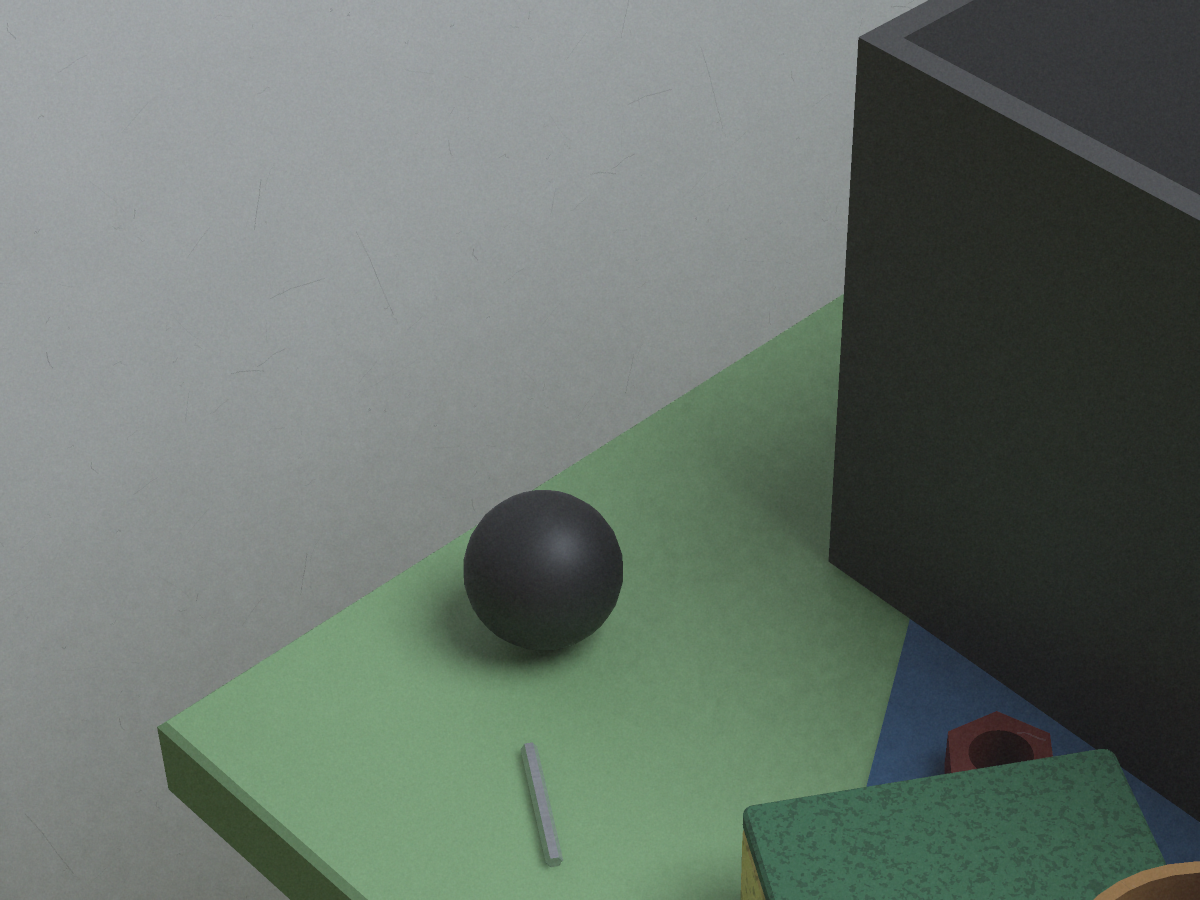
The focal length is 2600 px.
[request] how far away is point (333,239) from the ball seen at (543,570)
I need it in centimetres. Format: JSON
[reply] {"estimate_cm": 43.4}
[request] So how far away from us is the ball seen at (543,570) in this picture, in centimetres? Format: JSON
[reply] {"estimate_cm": 67.4}
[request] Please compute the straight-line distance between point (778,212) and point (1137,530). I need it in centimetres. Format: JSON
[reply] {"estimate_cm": 69.7}
